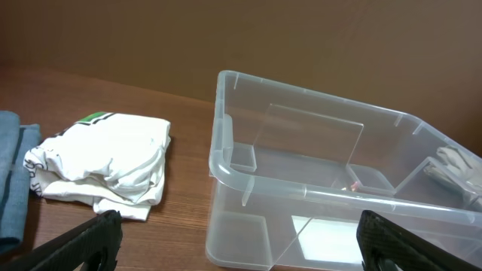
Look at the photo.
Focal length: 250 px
Input: Swinging the camera to the right, is the white garment at (94, 165) lost from view earlier or later than the middle of the current shot?
Output: Earlier.
Input: Before grasping, the arm should get the white garment at (94, 165) into the image centre. Should the camera yaw left or right?
Output: Left.
